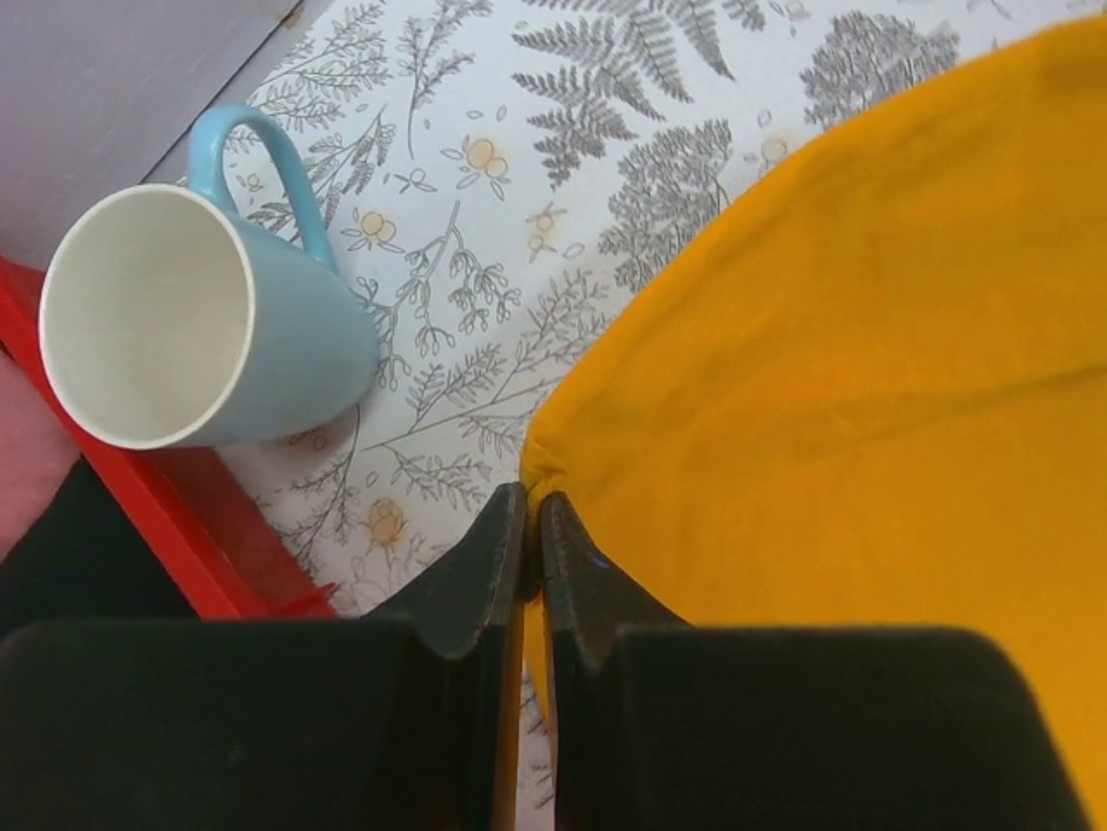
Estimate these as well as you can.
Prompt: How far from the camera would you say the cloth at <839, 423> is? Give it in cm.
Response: 24.9 cm

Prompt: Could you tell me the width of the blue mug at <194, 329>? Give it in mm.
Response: 109 mm

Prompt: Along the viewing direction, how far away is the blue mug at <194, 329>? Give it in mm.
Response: 259 mm

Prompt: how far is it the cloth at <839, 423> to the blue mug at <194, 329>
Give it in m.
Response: 0.246 m

